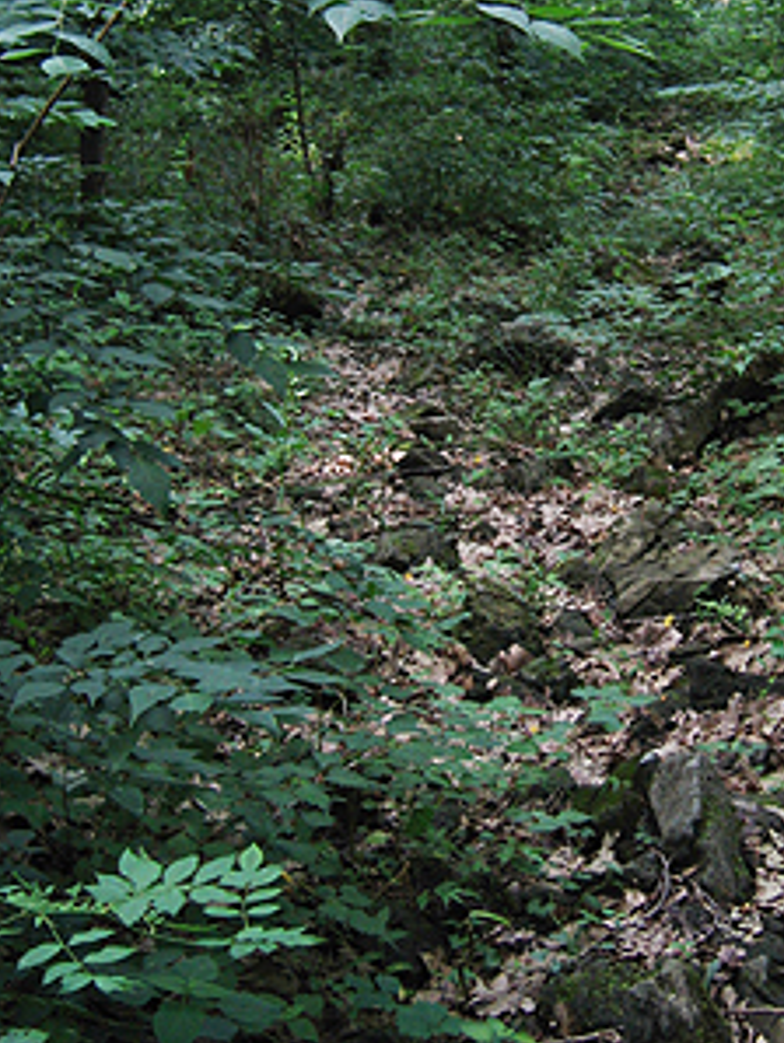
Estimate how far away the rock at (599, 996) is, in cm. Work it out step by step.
Opposite edges: (545, 991), (631, 991)
Real size ≈ 20.7 cm
Apparent size = 631 − 545 = 86 px
Focal length ≈ 1100 px
Depth = focal length × real size / apparent size = 1100 × 20.7 / 86 = 264.8 cm
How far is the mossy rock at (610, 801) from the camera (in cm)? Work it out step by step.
Opposite edges: (621, 764), (621, 840)
Real size ≈ 22.5 cm
Apparent size = 840 − 764 = 76 px
Depth = focal length × real size / apparent size = 1100 × 22.5 / 76 = 325.7 cm
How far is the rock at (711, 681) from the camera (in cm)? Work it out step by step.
Opposite edges: (670, 685), (767, 685)
Real size ≈ 33.9 cm
Apparent size = 767 − 670 = 97 px
Depth = focal length × real size / apparent size = 1100 × 33.9 / 97 = 384.4 cm
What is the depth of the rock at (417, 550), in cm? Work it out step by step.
Opposite edges: (375, 547), (458, 546)
Real size ≈ 34.5 cm
Apparent size = √((458 − 375)² + (547 − 546)²) = 83 px
Depth = focal length × real size / apparent size = 1100 × 34.5 / 83 = 457.2 cm
